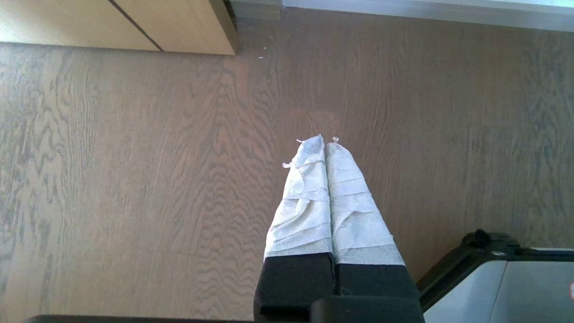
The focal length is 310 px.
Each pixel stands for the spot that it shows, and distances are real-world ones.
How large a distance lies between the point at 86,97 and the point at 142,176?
220 mm

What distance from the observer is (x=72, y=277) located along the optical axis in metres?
0.676

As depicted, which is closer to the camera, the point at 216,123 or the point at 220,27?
the point at 220,27

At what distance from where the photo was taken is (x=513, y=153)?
661 mm

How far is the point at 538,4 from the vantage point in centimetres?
61.7

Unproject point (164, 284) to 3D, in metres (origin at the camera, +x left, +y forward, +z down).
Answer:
(0.260, 0.666, 0.261)

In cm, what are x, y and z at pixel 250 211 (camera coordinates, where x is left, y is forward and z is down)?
(7.7, 67.0, 10.5)

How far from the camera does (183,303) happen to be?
66.2cm

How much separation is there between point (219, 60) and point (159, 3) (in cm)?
20.8

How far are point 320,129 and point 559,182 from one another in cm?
51.9

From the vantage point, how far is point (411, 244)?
65.4cm

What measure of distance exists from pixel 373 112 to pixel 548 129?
1.239 ft

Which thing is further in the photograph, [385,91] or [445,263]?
[385,91]

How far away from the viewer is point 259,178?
26.61 inches

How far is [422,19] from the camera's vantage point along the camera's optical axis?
0.694 meters

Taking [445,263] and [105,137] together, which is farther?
[105,137]

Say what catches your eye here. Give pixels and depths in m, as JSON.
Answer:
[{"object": "wooden floor", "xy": [128, 177], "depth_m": 0.687}, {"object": "light wood cabinet", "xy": [128, 14], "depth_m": 0.545}]

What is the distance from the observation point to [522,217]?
65.0 centimetres
